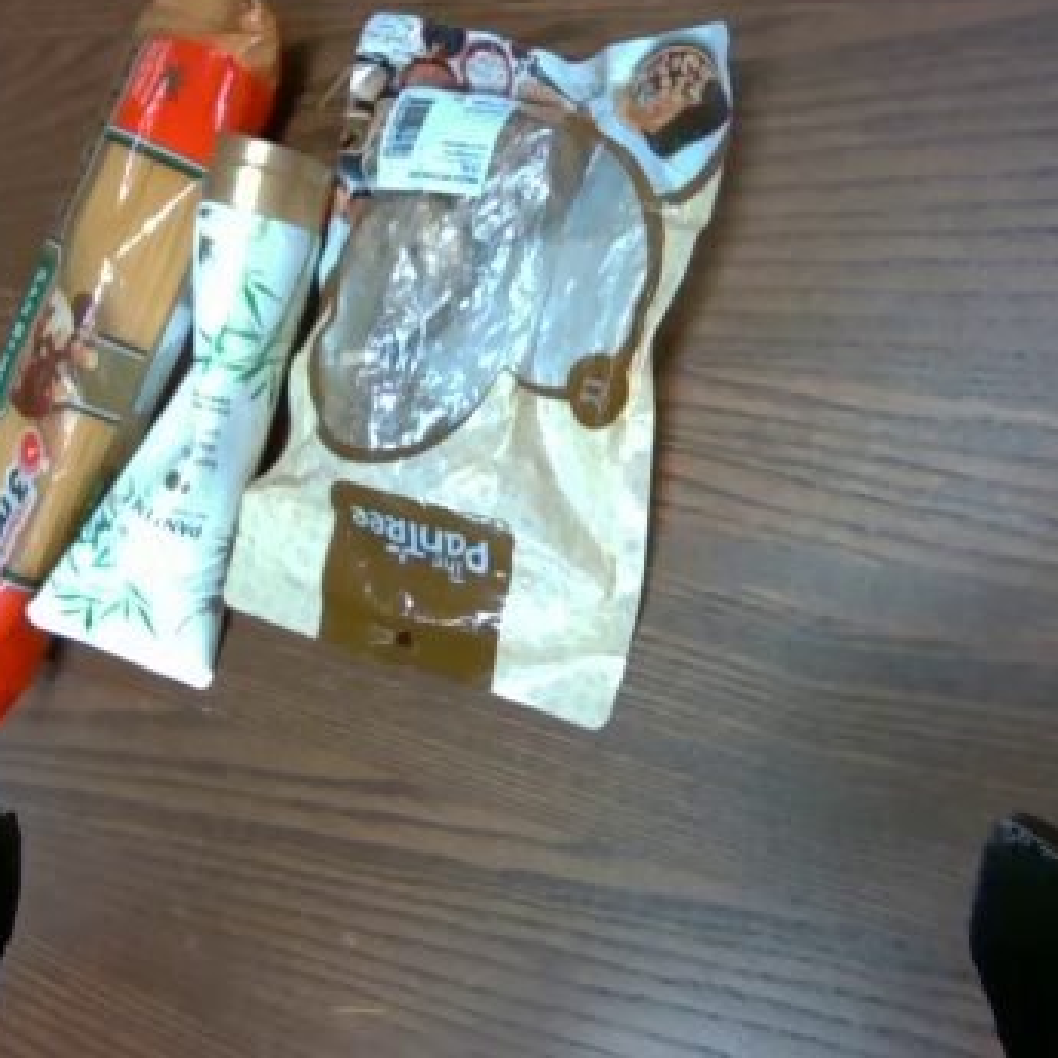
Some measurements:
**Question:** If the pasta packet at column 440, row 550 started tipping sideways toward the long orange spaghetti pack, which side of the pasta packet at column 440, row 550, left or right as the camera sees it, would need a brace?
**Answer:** Left

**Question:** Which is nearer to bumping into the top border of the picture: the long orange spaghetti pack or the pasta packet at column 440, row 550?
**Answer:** The long orange spaghetti pack

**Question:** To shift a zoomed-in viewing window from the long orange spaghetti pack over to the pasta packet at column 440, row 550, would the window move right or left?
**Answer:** Right

